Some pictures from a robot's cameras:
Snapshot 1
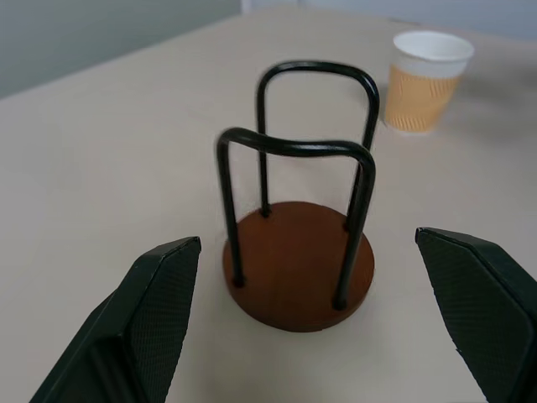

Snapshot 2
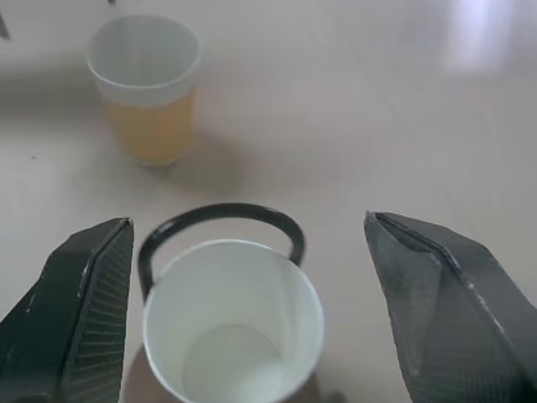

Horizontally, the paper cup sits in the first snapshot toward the right.
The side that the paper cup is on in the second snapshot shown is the left.
